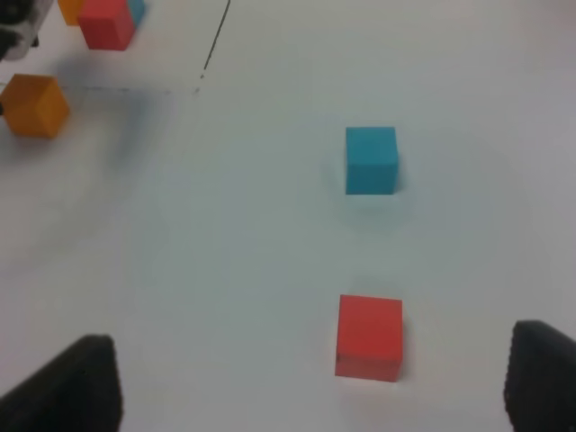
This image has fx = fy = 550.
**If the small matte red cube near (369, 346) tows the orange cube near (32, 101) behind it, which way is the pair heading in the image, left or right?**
Right

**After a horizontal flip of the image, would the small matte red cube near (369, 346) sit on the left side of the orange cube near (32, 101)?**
Yes

